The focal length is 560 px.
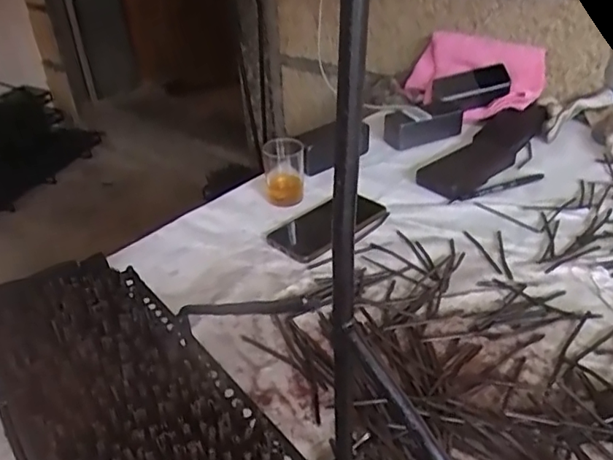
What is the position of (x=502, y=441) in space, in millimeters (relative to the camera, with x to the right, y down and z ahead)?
(162, 174, 463)

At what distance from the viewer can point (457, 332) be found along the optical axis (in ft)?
1.908

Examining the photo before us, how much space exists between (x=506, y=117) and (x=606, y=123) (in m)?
0.162

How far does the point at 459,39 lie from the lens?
1158 mm

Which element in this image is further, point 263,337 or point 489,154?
point 489,154

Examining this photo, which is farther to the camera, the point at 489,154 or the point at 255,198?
the point at 489,154

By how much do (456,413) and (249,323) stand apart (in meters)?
0.232

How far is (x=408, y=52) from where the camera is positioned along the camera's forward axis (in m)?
1.317

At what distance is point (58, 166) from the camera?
220.4 cm

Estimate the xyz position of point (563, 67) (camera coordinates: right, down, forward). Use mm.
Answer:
(494, -312, 1080)

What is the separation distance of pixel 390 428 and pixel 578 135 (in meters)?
0.743

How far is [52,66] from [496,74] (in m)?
1.755

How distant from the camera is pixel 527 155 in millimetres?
920

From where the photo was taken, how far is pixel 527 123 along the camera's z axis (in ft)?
3.205

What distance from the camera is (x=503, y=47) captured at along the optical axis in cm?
112.0

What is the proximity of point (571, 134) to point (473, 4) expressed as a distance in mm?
374

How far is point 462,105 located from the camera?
103.1 cm

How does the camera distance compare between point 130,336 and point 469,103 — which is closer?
point 130,336

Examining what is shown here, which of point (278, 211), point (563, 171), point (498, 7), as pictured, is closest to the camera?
point (278, 211)

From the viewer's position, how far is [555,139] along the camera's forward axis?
97.3 cm

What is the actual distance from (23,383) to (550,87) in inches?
40.26

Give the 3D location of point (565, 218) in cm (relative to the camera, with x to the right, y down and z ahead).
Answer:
(34.6, -1.5, 75.0)

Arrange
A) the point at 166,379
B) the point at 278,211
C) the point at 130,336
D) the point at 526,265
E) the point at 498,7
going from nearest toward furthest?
the point at 166,379 < the point at 130,336 < the point at 526,265 < the point at 278,211 < the point at 498,7
